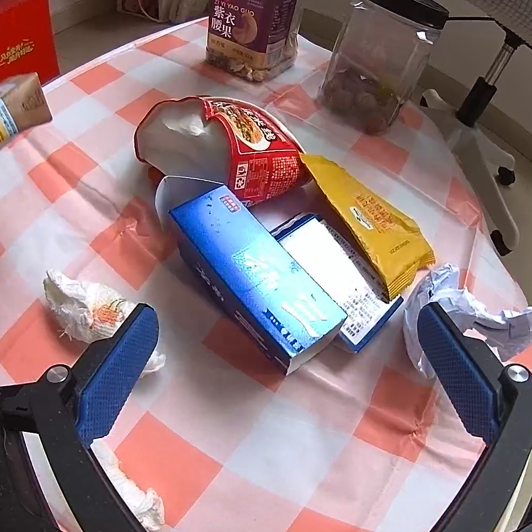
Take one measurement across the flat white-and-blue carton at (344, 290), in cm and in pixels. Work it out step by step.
Actual span ~ 10.1 cm
Endpoints: (281, 224), (379, 328)
Span in pixels = sqrt((379 - 281)**2 + (328 - 224)**2) = 143 px
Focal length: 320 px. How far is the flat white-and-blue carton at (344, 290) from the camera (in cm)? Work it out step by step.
Distance from the camera = focal length * actual span / span in pixels = 320 * 10.1 / 143 = 22.6 cm
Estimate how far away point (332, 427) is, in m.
0.167
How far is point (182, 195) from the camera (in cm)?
19.3
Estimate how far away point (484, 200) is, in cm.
62.0
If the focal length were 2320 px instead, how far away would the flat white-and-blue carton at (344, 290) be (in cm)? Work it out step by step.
Distance from the camera = focal length * actual span / span in pixels = 2320 * 10.1 / 143 = 163.9 cm
